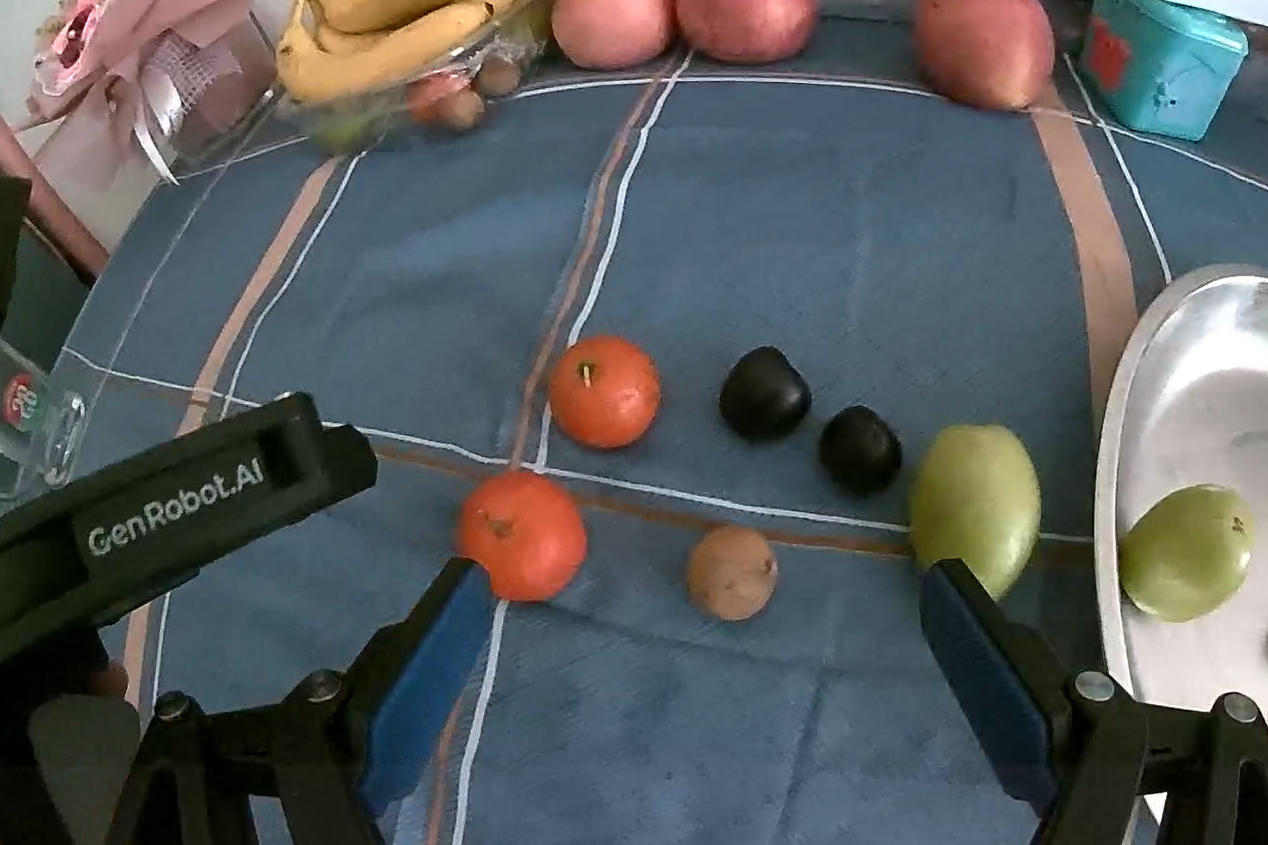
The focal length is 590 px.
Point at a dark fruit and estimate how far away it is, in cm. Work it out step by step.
Position in the image: (765, 398)
Edges: (728, 425), (795, 371)
Size in the image = sqrt((795 - 728)^2 + (425 - 371)^2) = 86 px
Real size ≈ 2.6 cm
Depth = focal length * real size / size in the image = 590 * 2.6 / 86 = 17.8 cm
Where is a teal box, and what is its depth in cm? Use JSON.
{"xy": [1136, 63], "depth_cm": 20.1}
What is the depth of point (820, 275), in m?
0.207
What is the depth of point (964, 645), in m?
0.087
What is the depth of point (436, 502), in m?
0.190
